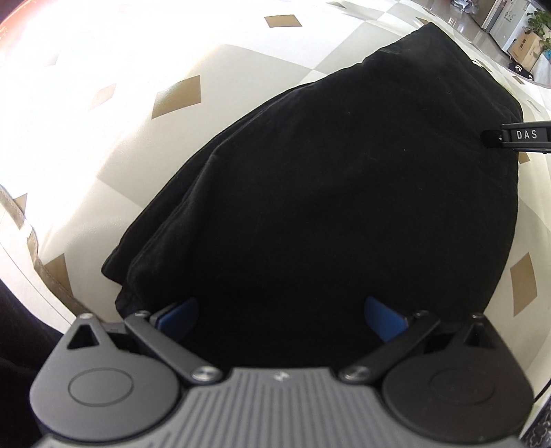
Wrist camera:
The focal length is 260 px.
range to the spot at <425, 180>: 155 mm
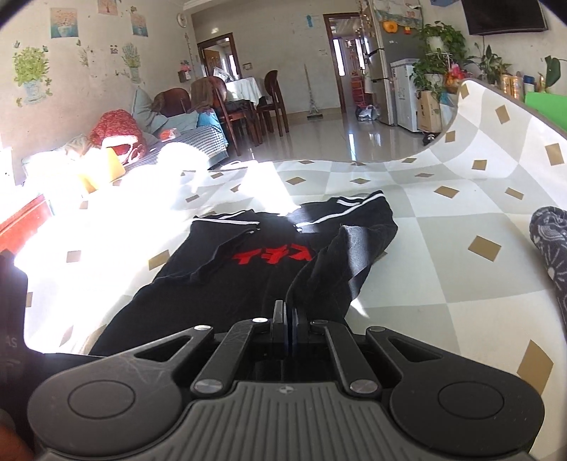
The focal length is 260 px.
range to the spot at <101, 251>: 557 mm
